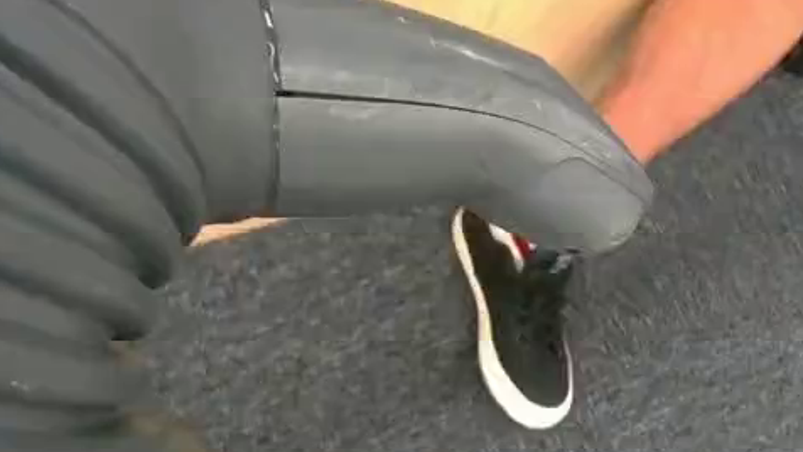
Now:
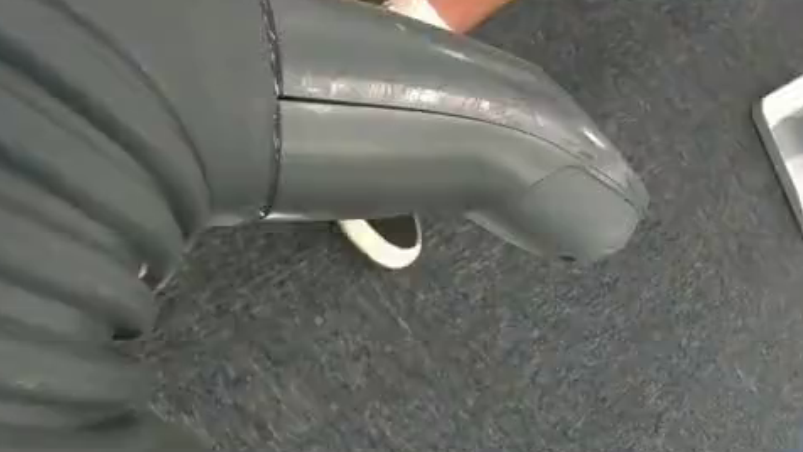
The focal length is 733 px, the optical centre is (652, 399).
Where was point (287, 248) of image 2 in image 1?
[429, 398]
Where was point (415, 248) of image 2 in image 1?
[564, 406]
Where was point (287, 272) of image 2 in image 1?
[425, 424]
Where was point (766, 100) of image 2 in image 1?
out of view
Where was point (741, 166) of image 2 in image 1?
out of view
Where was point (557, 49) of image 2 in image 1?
[766, 191]
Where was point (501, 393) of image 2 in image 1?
out of view
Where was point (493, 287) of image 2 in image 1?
out of view
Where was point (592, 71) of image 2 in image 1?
out of view
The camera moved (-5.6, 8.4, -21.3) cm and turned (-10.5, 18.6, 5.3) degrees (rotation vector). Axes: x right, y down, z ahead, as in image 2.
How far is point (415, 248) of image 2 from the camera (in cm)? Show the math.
In image 1: (564, 406)
Lens distortion: small
Corrected for the turn = (564, 406) rotated by (10.5, -18.6, -5.3) degrees = (294, 284)
Shift in x = 294 − 415 = -121 px
Pixels from centre = 294 − 652 = -358 px
Depth = (focal length × move right − pixels from centre × move ahead) / shift = (733 × (-5.6) − (-358) × (-21.3)) / (-121) = (-4104.8 − 7625.4) / (-121) = -11730.2 / (-121) = 96.9 cm
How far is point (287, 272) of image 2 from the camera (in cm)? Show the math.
In image 1: (425, 424)
Lens distortion: small
Corrected for the turn = (425, 424) rotated by (10.5, -18.6, -5.3) degrees = (117, 318)
Shift in x = 117 − 287 = -170 px
Pixels from centre = 117 − 652 = -535 px
Depth = (focal length × move right − pixels from centre × move ahead) / shift = (733 × (-5.6) − (-535) × (-21.3)) / (-170) = (-4104.8 − 11395.5) / (-170) = -15500.3 / (-170) = 91.2 cm
